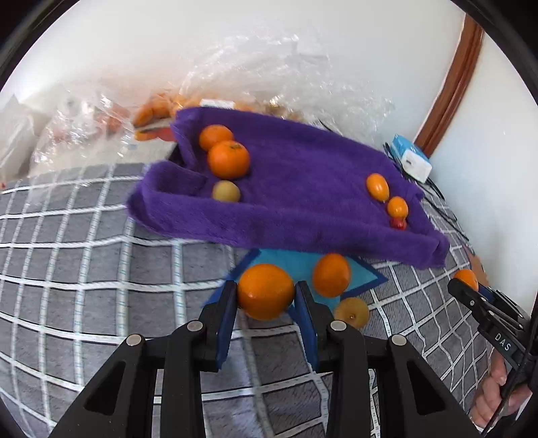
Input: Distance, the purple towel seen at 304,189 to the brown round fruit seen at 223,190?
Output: Roughly 4.0 in
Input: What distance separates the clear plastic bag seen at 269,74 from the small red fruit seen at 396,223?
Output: Roughly 13.0 in
